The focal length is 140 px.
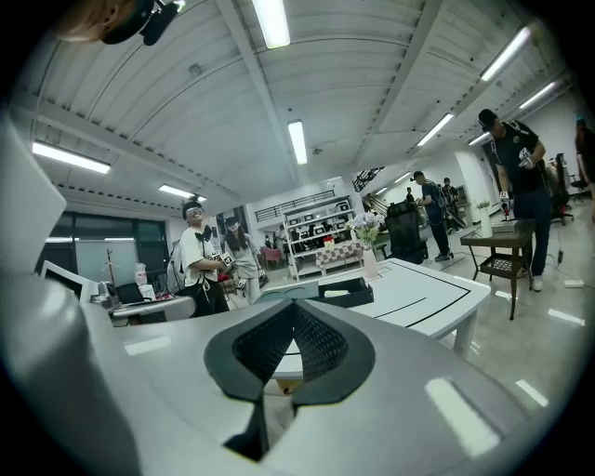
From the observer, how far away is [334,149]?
120.73 inches

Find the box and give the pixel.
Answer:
(346,291)

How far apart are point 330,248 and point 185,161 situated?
3.08m

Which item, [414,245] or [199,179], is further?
[199,179]

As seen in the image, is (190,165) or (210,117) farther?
(190,165)

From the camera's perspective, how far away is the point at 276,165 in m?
3.23

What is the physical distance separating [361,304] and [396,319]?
13.1 cm

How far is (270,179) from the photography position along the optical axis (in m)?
3.94

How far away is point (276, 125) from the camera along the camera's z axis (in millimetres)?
1768

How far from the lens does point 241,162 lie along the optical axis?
2719 mm

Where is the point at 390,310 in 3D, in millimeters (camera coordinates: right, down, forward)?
(260, 214, 319)

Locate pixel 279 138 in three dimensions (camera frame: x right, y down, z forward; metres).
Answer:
(-0.286, -1.601, 2.083)

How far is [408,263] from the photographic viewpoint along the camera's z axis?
1.922 feet

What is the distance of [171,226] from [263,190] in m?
3.23

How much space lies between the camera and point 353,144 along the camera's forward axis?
2.98 m

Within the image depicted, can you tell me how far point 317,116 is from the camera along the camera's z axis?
1.95 metres

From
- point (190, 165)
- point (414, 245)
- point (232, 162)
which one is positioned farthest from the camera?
point (232, 162)

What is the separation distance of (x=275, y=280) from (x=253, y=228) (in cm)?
233.1
